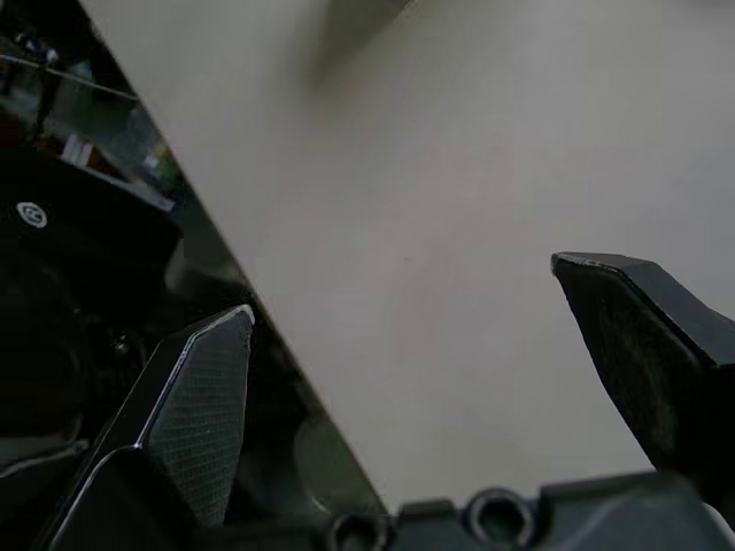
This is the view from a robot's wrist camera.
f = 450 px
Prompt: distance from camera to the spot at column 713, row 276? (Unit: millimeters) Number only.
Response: 114

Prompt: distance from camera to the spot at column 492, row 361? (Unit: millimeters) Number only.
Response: 134

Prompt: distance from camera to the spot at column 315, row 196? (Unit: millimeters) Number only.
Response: 190

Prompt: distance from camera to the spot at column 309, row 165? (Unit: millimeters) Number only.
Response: 196

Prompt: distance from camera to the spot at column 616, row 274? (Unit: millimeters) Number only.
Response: 78

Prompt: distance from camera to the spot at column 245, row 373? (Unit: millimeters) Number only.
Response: 99

